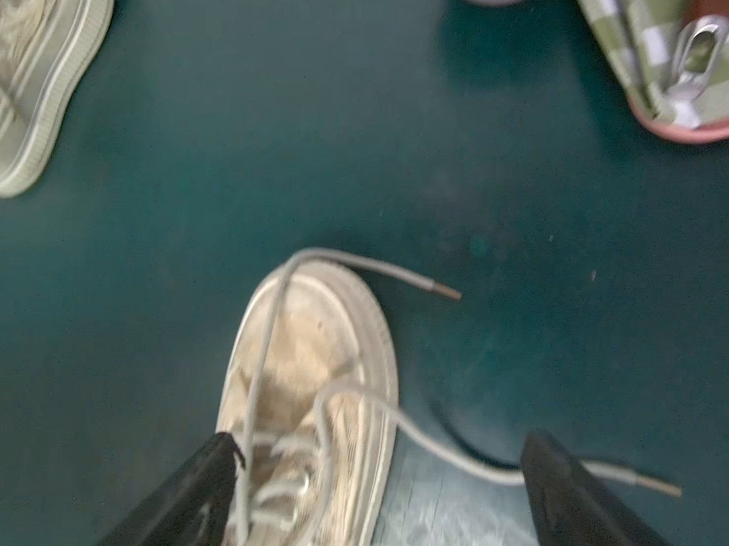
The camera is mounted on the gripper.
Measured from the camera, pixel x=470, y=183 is twenty-three centimetres away.
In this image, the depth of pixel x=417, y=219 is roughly twenty-three centimetres.
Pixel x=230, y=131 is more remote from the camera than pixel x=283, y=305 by nine centimetres.
